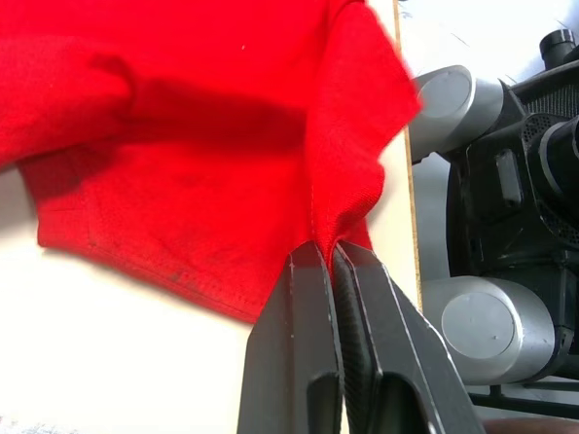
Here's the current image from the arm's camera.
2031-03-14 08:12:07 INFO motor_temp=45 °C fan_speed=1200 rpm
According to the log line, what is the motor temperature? The motor temperature is 45 °C.
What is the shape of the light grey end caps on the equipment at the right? The end caps are round.
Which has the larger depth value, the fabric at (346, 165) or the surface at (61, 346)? the surface at (61, 346)
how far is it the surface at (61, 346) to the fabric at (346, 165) roughly 120 millimeters
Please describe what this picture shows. A dark gripper is holding part of a piece of red fabric on a pale surface, with black and grey robotic equipment visible at the right.
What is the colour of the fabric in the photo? Bright red
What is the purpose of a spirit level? A spirit level is used to check whether a surface is horizontal or vertical.
